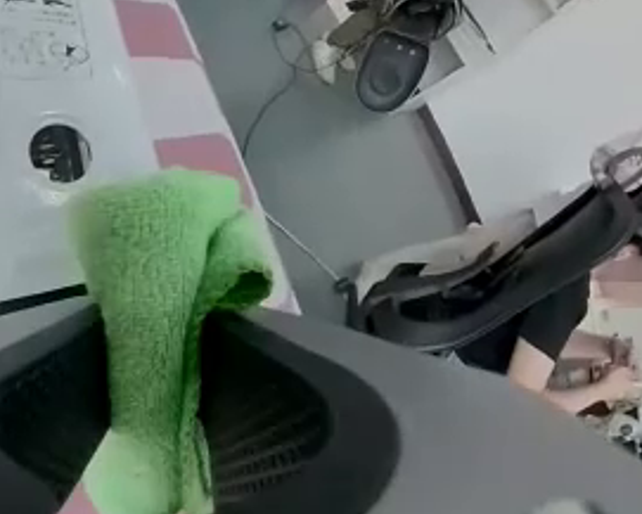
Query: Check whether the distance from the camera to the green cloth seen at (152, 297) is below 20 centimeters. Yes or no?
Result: yes
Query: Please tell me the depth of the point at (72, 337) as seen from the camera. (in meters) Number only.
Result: 0.073
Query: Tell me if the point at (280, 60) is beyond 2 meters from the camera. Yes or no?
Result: no
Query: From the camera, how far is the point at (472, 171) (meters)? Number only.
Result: 2.890
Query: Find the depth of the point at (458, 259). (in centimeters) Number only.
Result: 110.4
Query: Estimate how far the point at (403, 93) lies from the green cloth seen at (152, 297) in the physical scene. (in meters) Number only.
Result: 2.063
